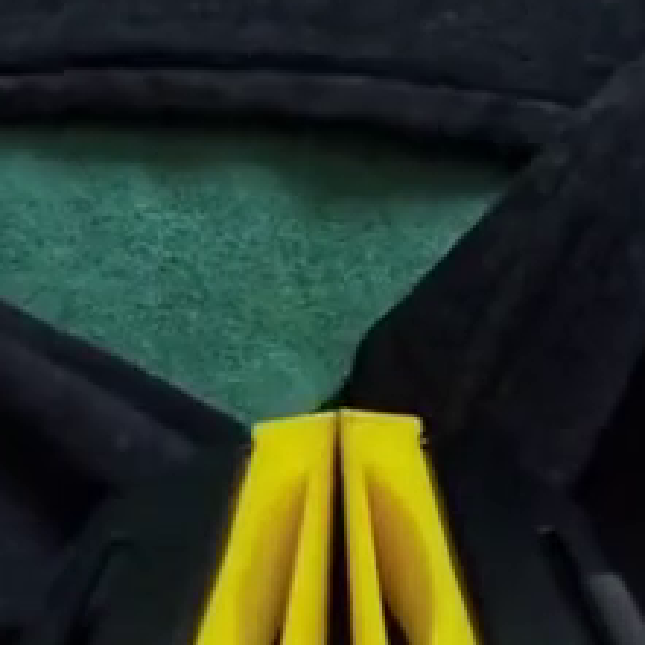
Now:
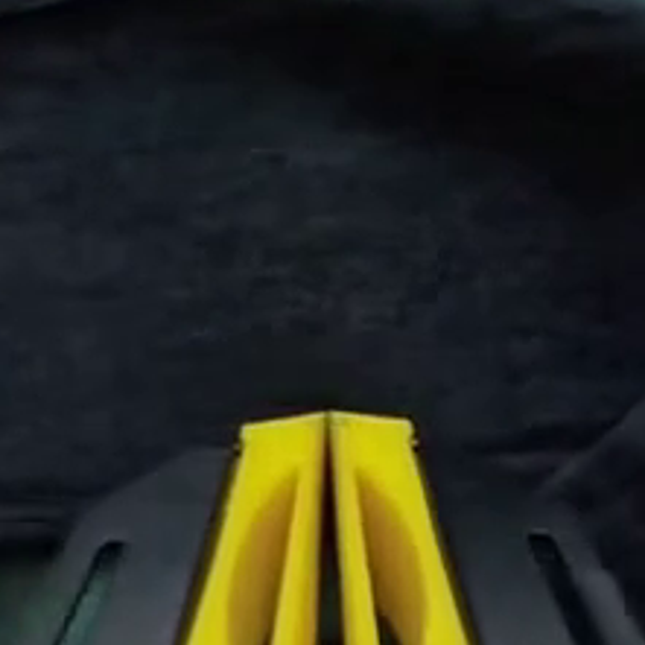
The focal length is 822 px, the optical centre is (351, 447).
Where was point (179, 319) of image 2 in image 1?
out of view
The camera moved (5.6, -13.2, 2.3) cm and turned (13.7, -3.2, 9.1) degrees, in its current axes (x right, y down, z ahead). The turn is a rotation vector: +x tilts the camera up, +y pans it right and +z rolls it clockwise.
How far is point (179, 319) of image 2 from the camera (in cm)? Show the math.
Match in image 1: out of view, so can't triangulate
Estimated depth ~ 19.4 cm
